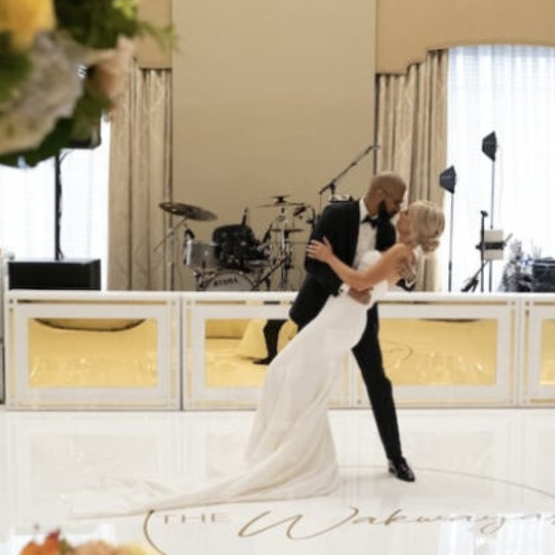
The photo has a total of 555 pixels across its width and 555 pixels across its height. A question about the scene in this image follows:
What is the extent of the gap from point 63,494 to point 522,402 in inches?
144

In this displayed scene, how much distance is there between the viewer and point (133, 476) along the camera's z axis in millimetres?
5748

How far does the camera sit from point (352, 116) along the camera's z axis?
11.0m

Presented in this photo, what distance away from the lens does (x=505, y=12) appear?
36.2 feet

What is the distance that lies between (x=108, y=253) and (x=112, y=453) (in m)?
4.79

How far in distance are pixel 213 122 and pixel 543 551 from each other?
7159mm

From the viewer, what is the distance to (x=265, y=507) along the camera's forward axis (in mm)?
5085

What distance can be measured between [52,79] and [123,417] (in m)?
6.29

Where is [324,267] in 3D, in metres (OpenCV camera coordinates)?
(0.22, -0.05, 5.33)

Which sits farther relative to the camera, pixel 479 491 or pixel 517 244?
pixel 517 244

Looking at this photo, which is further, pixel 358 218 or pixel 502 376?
pixel 502 376

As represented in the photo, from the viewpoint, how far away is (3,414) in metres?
7.34

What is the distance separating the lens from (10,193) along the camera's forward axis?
1102 cm

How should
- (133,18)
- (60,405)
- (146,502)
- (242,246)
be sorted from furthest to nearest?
(242,246), (60,405), (146,502), (133,18)

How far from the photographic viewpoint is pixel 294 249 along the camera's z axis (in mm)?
10904

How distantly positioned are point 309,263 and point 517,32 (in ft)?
21.3

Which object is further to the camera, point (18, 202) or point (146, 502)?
point (18, 202)

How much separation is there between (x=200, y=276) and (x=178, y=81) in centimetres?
190

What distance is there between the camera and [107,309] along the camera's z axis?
7496 mm

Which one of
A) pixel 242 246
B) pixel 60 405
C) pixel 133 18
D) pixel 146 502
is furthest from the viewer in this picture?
pixel 242 246

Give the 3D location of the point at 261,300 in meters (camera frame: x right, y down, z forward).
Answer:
(-0.11, 0.15, 7.54)

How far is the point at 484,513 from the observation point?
506cm

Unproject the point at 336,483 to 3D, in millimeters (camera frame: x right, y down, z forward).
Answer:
(287, 995, 5404)
